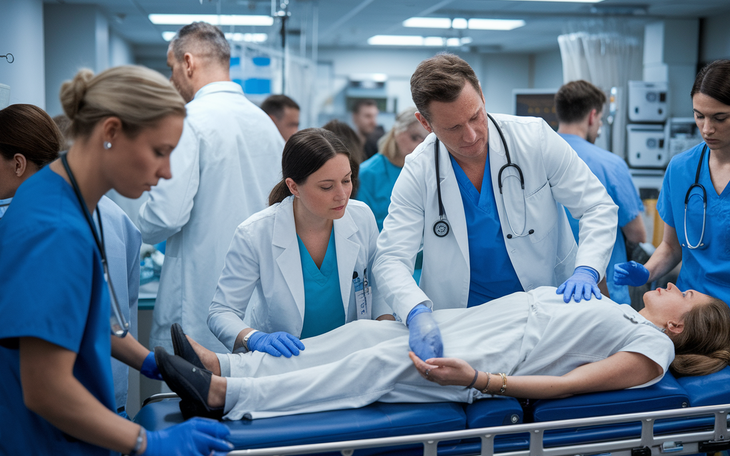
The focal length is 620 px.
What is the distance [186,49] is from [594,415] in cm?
190

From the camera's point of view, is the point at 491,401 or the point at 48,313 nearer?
the point at 48,313

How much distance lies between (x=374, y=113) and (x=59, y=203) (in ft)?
15.4

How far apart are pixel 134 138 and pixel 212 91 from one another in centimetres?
142

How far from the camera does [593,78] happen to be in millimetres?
5436

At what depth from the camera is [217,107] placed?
2.29 meters

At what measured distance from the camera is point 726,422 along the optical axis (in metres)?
1.49

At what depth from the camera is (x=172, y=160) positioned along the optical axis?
84.9 inches

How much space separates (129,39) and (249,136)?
278 inches

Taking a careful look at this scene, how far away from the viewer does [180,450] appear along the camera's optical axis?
1128 millimetres

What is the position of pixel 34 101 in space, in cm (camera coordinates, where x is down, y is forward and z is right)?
(-91, 447, -238)

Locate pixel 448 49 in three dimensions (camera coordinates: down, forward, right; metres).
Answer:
(-1.94, 6.73, 0.91)

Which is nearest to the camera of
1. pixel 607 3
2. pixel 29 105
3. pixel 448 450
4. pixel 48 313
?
pixel 48 313

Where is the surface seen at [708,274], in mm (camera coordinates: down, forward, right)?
(147, 1955, 1090)

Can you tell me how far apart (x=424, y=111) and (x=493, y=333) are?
641mm

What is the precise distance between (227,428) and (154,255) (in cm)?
217

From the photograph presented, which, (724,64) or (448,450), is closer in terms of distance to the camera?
(448,450)

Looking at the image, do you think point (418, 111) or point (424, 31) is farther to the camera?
point (424, 31)

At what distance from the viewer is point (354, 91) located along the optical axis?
9.81m

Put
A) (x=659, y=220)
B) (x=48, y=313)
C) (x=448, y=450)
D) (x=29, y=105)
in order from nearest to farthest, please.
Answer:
(x=48, y=313), (x=448, y=450), (x=29, y=105), (x=659, y=220)

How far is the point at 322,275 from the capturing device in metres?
1.84

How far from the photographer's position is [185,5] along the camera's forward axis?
228 inches

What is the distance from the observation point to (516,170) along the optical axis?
1.83 m
